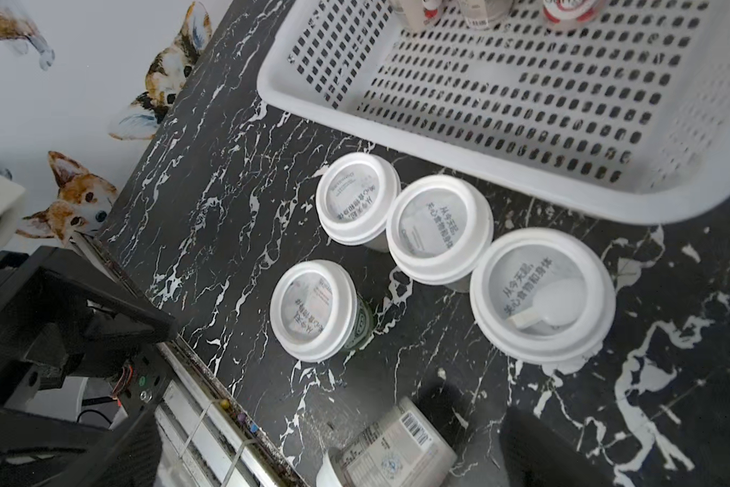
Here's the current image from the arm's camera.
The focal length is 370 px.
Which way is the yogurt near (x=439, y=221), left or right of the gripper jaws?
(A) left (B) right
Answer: B
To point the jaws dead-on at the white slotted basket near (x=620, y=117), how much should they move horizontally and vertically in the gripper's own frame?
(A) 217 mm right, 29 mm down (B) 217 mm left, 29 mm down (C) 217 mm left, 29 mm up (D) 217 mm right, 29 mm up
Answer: D
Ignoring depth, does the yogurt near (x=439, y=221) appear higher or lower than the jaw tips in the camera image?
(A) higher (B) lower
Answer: A
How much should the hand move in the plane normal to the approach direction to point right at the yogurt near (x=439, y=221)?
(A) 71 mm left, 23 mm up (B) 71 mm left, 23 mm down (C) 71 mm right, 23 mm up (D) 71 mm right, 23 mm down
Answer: D
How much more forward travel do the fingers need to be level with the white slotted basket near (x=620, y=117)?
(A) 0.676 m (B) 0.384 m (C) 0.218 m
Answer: C
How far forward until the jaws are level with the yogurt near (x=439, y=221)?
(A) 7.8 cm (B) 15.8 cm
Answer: B
